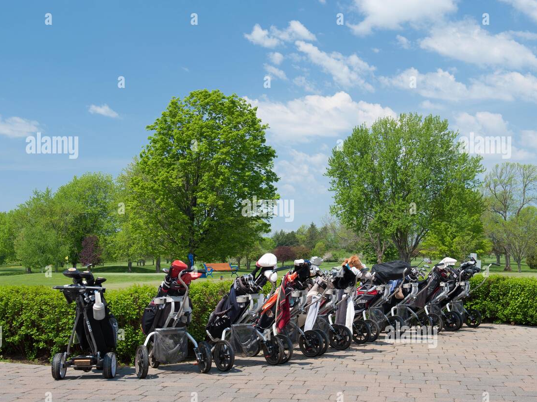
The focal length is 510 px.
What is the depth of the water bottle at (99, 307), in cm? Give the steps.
Endpoints: (98, 291), (99, 320)
Physical span ~ 37.9 cm
Span in pixels = sqrt((99 - 98)**2 + (320 - 291)**2) = 29 px
Distance = focal length * physical span / span in pixels = 510 * 37.9 / 29 = 666.5 cm
